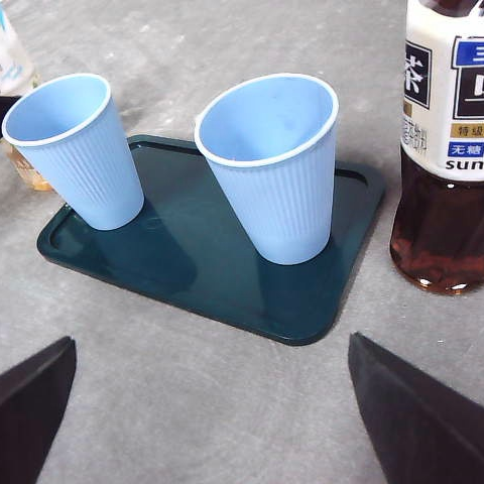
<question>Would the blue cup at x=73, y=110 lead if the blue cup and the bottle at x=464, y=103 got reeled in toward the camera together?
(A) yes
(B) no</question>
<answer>(B) no</answer>
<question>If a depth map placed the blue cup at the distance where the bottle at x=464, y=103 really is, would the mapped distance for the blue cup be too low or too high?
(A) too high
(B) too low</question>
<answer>(B) too low</answer>
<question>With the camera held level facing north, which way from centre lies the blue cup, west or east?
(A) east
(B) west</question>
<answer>(B) west</answer>
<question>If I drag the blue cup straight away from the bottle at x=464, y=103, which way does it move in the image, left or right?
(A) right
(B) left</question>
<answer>(B) left</answer>
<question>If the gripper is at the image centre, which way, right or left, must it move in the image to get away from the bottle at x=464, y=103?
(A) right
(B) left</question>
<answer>(B) left</answer>
